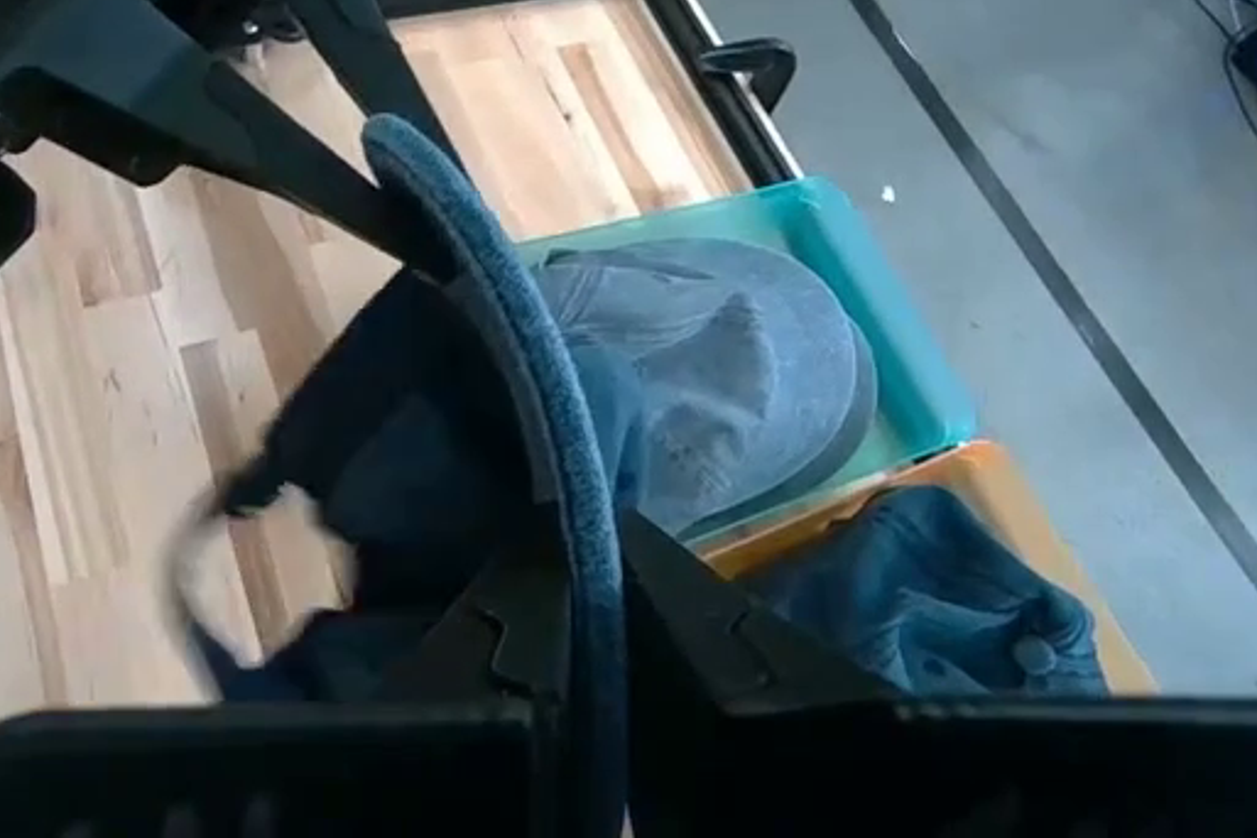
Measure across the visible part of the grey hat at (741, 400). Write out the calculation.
True size ≈ 14.9 cm
Endpoints: (667, 241), (782, 488)
Apparent size = √((782 - 667)² + (488 - 241)²) = 272 px
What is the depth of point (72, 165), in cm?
48.8
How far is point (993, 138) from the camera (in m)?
1.914
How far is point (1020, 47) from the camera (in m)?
2.077
